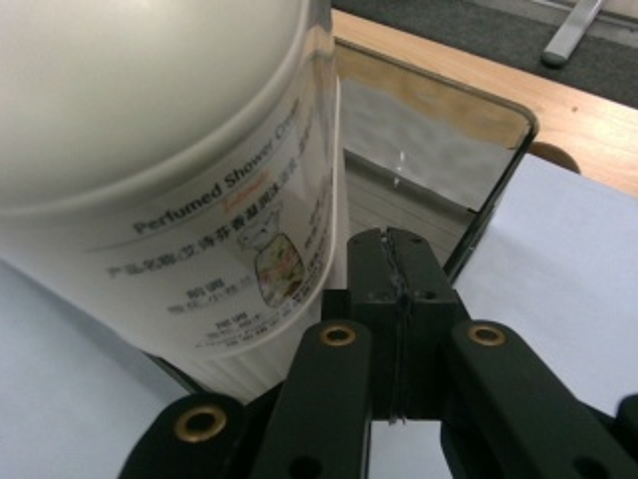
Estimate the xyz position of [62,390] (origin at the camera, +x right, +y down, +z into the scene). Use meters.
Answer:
(-0.120, 0.071, 0.210)

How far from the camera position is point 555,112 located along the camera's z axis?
28.7 cm

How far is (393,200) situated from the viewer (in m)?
0.241

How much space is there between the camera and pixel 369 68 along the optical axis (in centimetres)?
19.9

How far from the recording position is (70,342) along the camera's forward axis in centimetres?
22.2

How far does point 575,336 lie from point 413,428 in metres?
0.086

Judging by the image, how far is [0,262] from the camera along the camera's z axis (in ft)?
0.826

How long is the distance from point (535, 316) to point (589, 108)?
17.5cm

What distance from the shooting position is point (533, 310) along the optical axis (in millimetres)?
201

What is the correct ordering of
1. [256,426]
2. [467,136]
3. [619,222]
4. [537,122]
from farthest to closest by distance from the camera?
1. [619,222]
2. [467,136]
3. [537,122]
4. [256,426]

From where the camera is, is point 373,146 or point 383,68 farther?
point 373,146

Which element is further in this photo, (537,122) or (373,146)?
(373,146)

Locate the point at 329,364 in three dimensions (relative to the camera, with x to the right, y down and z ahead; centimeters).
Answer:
(0.2, 1.9, 6.5)

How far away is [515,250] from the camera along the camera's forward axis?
218mm

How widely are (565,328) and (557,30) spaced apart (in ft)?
4.504

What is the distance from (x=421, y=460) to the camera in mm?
176

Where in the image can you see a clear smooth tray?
(483,128)

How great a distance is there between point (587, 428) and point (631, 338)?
180 mm
